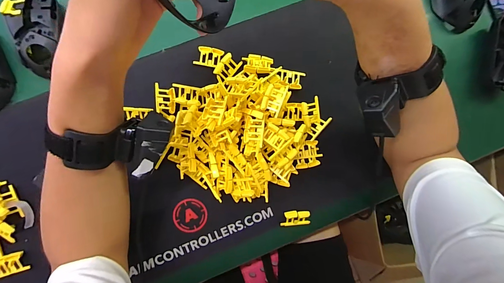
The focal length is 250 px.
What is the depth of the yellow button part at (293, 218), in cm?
35.8
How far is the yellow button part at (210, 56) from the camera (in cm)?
35.3
